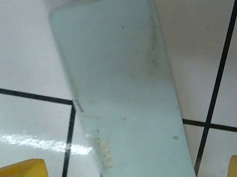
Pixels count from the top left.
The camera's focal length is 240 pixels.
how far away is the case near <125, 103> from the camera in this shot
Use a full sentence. The distance between the lens and the case near <125, 103> is 0.152 m.
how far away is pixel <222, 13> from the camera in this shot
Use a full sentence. The distance between the lens and pixel <222, 13> is 0.162 m.
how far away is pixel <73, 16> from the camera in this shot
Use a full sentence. The distance between the lens and pixel <73, 16> is 0.142 m.
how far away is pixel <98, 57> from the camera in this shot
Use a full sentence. The distance between the lens and pixel <98, 57> is 0.146 m.
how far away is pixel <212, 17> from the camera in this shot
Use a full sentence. The distance between the lens and pixel <212, 17> is 0.163 m.
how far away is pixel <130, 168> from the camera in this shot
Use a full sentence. The distance between the lens and pixel <130, 168> is 0.165 m.
